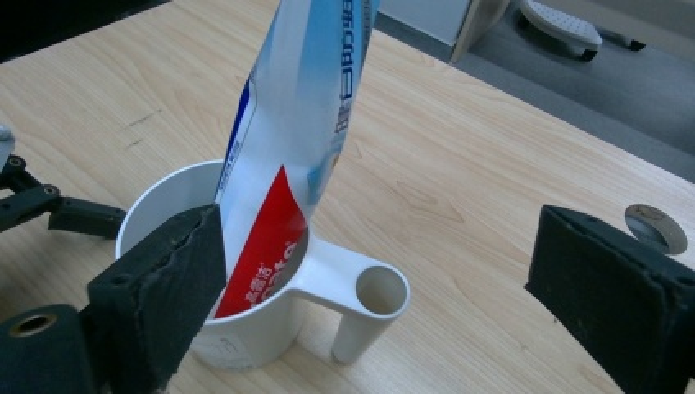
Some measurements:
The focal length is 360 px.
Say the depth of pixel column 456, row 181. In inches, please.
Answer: about 11.9 in
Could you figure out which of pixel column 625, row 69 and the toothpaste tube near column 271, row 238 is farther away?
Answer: pixel column 625, row 69
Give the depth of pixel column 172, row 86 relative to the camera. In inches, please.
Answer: about 13.3 in
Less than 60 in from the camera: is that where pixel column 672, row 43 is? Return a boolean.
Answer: true
